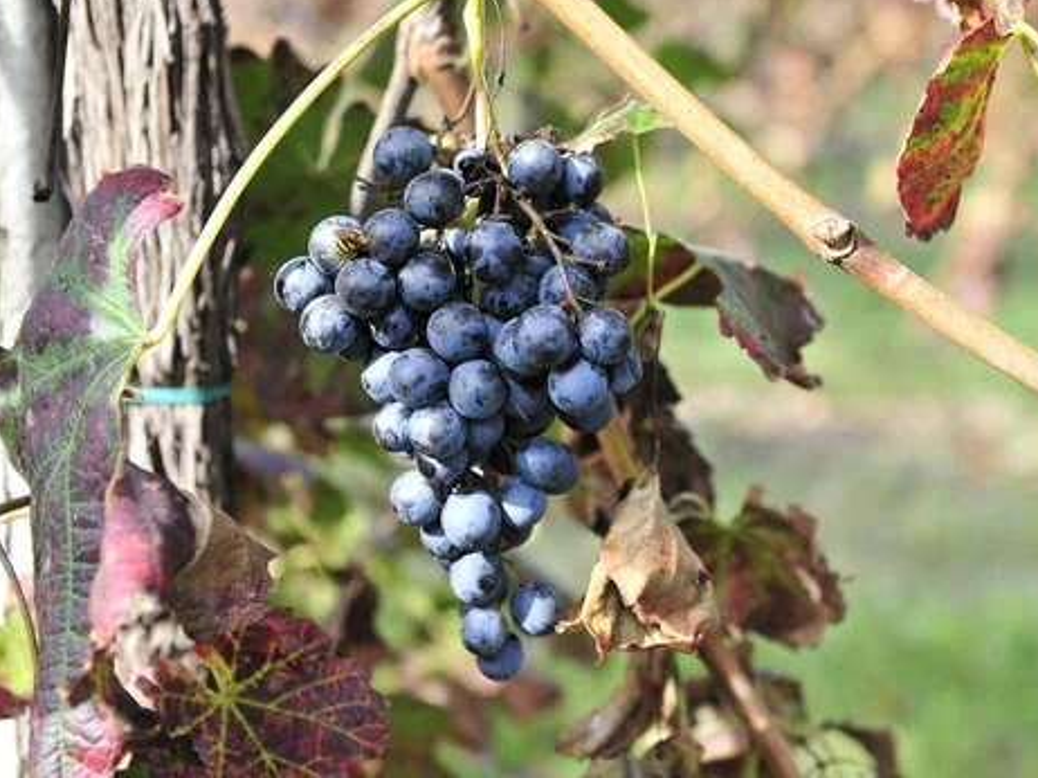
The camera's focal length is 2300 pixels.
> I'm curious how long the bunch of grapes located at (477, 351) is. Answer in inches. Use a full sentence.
Judging from the image, the bunch of grapes located at (477, 351) is about 5.4 inches long.
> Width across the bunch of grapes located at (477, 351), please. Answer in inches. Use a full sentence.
The bunch of grapes located at (477, 351) has a width of 3.3 inches.
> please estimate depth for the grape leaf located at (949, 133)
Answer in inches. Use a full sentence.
Looking through the camera, the grape leaf located at (949, 133) is about 25.4 inches away.
